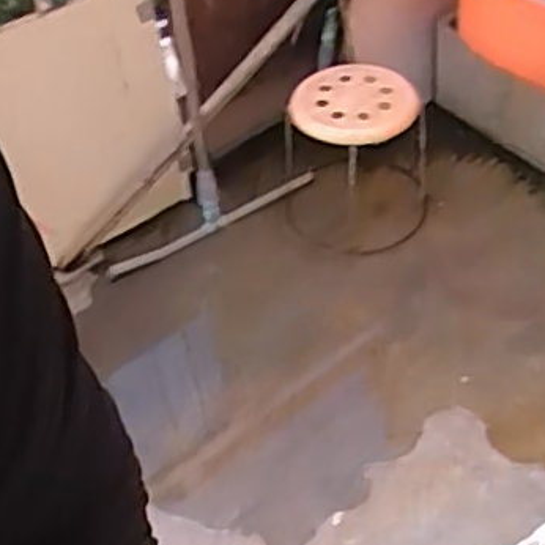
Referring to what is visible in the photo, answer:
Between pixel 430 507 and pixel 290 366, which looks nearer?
pixel 430 507

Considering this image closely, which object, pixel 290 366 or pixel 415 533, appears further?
pixel 290 366

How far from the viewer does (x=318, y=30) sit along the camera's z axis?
6.292 feet

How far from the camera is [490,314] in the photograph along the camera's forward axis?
1.681 m

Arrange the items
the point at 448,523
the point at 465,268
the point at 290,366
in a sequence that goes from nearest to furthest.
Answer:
1. the point at 448,523
2. the point at 465,268
3. the point at 290,366

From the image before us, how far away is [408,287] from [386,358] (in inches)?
6.17

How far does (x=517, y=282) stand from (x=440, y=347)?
20.7cm

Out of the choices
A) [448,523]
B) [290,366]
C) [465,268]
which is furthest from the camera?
[290,366]

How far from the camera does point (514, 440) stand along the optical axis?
137.2 cm

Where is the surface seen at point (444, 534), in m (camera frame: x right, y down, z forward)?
(0.261, 0.397, 1.313)

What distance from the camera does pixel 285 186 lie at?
184.4 centimetres

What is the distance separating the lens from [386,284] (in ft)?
5.753

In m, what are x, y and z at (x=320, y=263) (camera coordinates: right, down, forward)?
(0.099, -0.017, 1.795)

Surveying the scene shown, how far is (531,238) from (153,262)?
78.1 centimetres

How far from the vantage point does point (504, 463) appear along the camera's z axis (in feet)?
4.443

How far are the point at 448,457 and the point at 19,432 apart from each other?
1.200 m

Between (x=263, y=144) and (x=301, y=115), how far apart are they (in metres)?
0.321

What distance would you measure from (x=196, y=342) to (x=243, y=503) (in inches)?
21.46

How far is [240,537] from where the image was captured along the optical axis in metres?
1.332

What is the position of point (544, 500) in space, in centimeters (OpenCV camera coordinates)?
(41.3, 34.6, 131.1)

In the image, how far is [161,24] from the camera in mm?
1686

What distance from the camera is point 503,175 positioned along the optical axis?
175.2 cm
